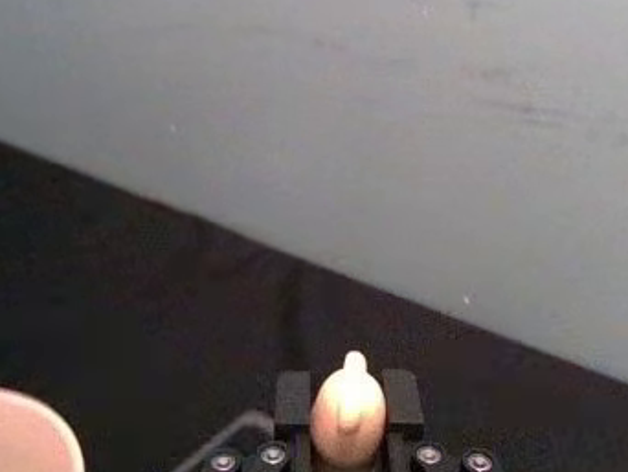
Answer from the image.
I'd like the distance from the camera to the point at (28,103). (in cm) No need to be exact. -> 75
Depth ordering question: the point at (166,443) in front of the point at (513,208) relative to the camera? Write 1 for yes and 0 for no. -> 1
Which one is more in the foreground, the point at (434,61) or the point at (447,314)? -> point at (434,61)
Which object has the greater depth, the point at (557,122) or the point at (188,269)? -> point at (188,269)
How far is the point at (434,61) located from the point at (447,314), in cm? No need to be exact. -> 18
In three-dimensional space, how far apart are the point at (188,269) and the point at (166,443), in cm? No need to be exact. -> 18
